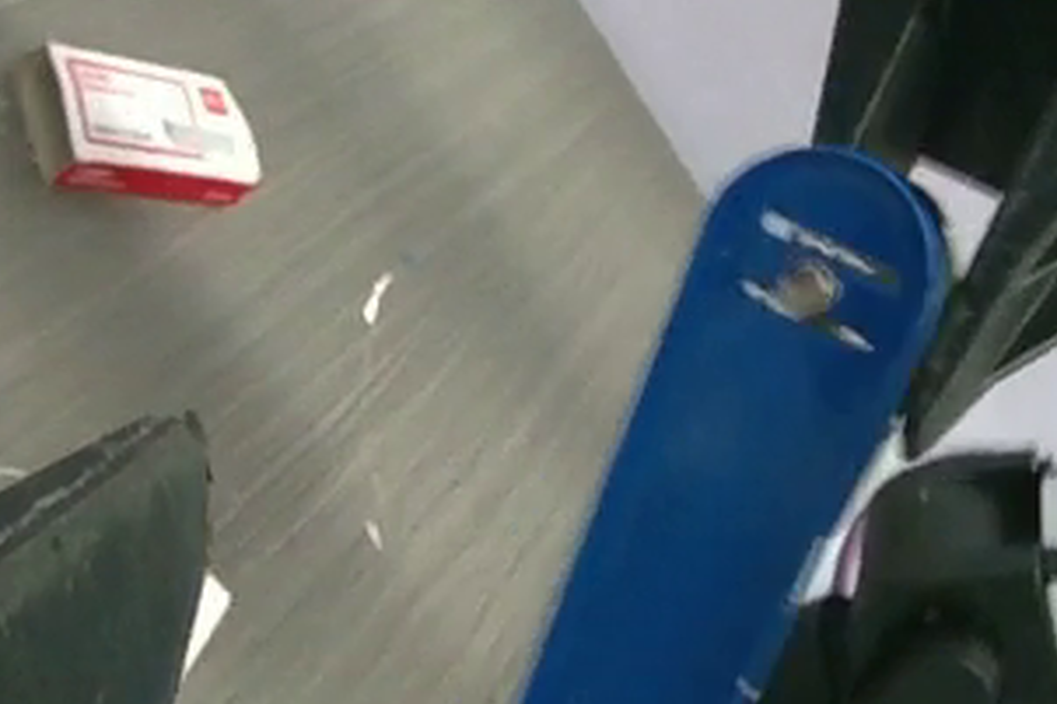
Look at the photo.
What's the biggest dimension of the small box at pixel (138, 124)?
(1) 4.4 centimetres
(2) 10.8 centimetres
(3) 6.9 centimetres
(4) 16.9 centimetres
3

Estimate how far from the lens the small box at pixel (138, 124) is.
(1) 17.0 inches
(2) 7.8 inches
1

